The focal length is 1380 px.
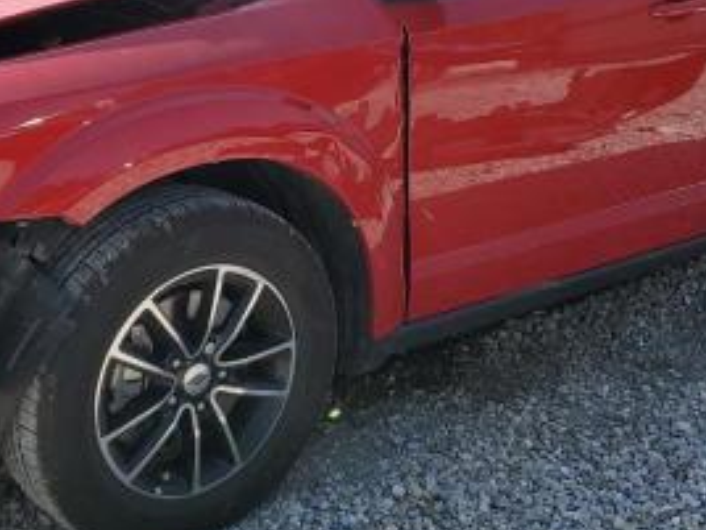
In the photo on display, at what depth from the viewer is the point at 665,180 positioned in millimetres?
4317

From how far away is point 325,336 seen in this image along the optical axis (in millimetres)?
3475

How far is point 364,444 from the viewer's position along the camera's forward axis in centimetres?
399

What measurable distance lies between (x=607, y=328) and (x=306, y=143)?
6.55ft

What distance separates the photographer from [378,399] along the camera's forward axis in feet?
14.1

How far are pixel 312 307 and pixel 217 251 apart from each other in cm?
35

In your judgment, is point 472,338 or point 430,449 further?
point 472,338

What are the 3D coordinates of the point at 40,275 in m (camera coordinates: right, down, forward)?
(-0.67, 0.02, 2.97)

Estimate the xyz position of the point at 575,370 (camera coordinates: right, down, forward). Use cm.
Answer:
(73, 34, 457)

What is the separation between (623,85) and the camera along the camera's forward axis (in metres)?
4.04

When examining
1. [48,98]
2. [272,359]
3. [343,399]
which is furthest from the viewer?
[343,399]

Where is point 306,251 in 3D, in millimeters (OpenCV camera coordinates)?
(-113, -33, 3361)

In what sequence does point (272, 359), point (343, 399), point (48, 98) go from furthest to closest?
point (343, 399), point (272, 359), point (48, 98)

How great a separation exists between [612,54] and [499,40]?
0.48 m

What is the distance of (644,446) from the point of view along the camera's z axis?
4.06 metres

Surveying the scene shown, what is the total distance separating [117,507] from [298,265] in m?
0.71

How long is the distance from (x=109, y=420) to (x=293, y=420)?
0.51m

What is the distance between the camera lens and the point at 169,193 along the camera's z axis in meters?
3.14

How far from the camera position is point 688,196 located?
442 cm

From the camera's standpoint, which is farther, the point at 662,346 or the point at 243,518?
the point at 662,346

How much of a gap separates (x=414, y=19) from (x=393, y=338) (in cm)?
84

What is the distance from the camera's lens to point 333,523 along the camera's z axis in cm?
355

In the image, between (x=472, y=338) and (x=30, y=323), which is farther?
(x=472, y=338)
